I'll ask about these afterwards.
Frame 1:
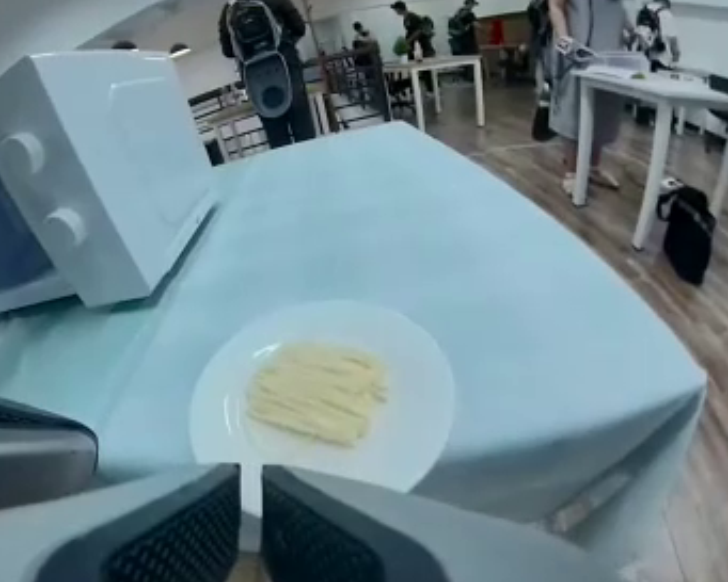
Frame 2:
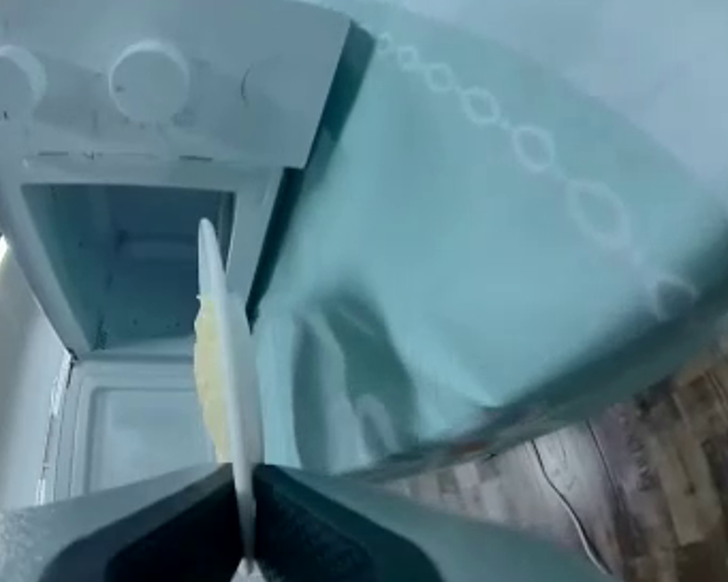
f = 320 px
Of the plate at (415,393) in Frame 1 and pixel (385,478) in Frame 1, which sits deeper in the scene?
The plate at (415,393) in Frame 1
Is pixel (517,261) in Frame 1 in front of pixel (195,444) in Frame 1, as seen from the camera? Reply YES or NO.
NO
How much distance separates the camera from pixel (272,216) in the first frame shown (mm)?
412 mm
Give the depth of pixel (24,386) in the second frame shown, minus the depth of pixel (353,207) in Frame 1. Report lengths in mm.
1667 mm
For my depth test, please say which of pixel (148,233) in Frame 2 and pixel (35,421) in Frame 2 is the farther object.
Pixel (35,421) in Frame 2
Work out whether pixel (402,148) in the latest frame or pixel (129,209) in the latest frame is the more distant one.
Pixel (129,209) in the latest frame
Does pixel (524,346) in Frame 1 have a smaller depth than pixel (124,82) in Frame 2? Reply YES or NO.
NO
